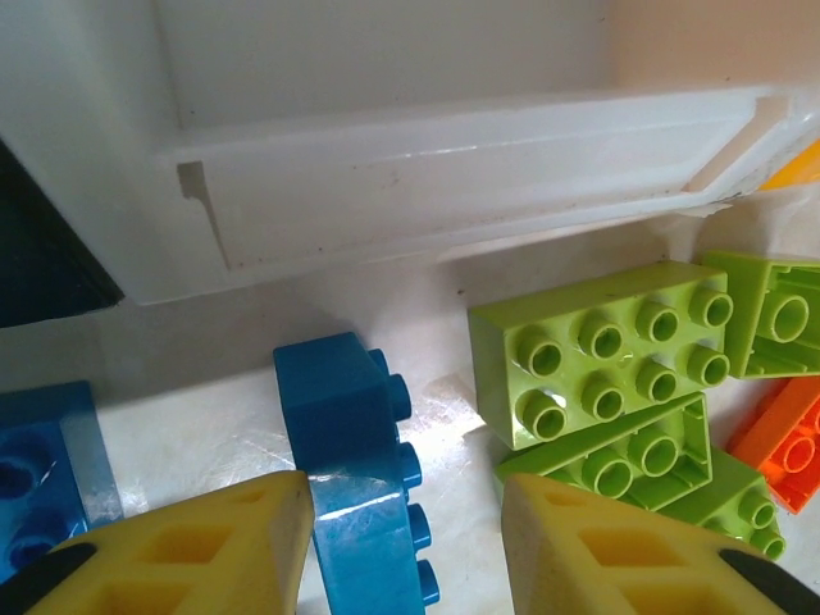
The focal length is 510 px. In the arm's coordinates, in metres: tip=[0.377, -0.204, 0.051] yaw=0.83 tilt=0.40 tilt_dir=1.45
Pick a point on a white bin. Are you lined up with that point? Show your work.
White bin: pixel (423, 168)
Where the gripper would land: (399, 484)
Error right in the picture ≈ 0.000 m
Error up in the picture ≈ 0.059 m
Picture right, in the arm's axes = (cos(yaw), sin(yaw)) = (cos(0.83), sin(0.83)) = (0.675, 0.738)
Picture up, in the arm's axes = (-sin(yaw), cos(yaw)) = (-0.738, 0.675)
Move = error right × picture right + error up × picture up = 0.000 × (0.675, 0.738) + 0.059 × (-0.738, 0.675) = (-0.044, 0.040) m
New position = tip + move = (0.377, -0.204) + (-0.044, 0.040) = (0.333, -0.164) m
Length of the move = √((-0.044)² + 0.040²) = 0.059 m
Lined up (within 0.02 m)? 0.059 ≥ 0.02, so no
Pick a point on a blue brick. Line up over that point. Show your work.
Blue brick: pixel (344, 442)
Where the gripper would land: (399, 484)
Error right in the picture ≈ -0.010 m
Error up in the picture ≈ 0.011 m
Picture right, in the arm's axes = (cos(yaw), sin(yaw)) = (cos(0.83), sin(0.83)) = (0.675, 0.738)
Picture up, in the arm's axes = (-sin(yaw), cos(yaw)) = (-0.738, 0.675)
Move = error right × picture right + error up × picture up = -0.010 × (0.675, 0.738) + 0.011 × (-0.738, 0.675) = (-0.015, 0.000) m
New position = tip + move = (0.377, -0.204) + (-0.015, 0.000) = (0.362, -0.204) m
Length of the move = √((-0.015)² + 0.000²) = 0.015 m
Lined up to begin with (within 0.02 m)? 0.015 < 0.02, so yes
